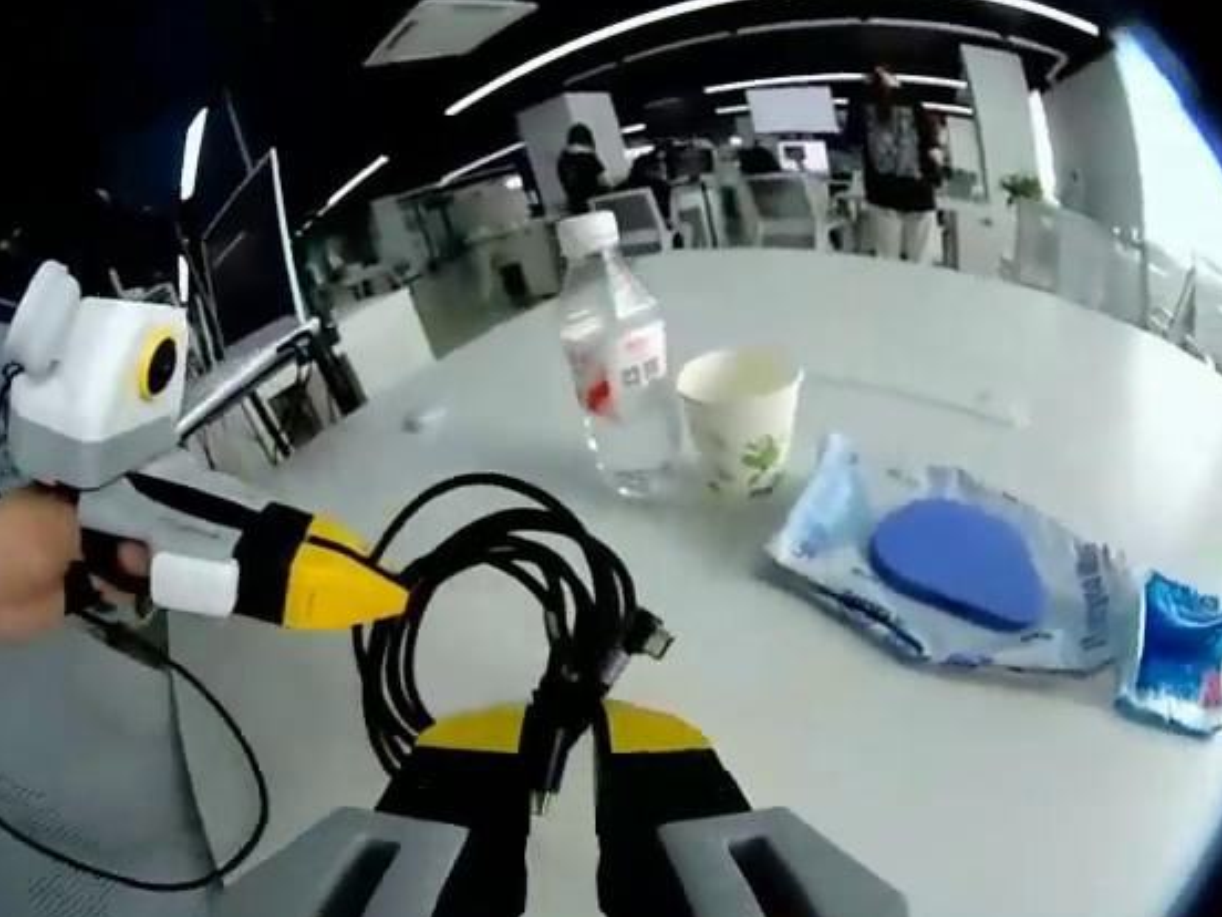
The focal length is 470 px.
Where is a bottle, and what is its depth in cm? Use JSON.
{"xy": [616, 331], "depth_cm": 23.6}
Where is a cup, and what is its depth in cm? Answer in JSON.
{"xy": [733, 444], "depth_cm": 23.0}
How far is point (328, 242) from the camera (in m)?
3.879
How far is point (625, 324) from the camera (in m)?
0.235
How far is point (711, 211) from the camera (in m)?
2.923
